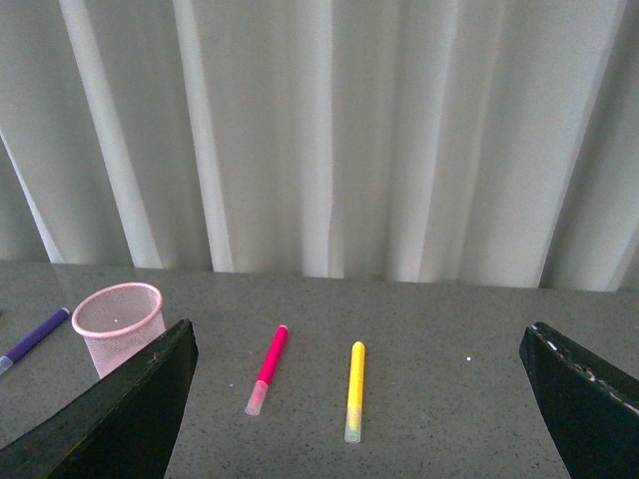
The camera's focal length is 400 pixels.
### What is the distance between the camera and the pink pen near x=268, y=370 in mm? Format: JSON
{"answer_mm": 458}

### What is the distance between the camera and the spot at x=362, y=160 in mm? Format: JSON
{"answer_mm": 588}

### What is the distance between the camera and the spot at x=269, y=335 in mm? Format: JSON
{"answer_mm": 528}

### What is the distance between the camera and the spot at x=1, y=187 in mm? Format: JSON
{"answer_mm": 648}

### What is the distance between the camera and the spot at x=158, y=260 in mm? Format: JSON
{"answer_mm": 674}

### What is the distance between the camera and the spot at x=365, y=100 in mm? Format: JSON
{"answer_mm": 547}

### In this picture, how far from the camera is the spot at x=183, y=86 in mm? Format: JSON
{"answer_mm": 571}

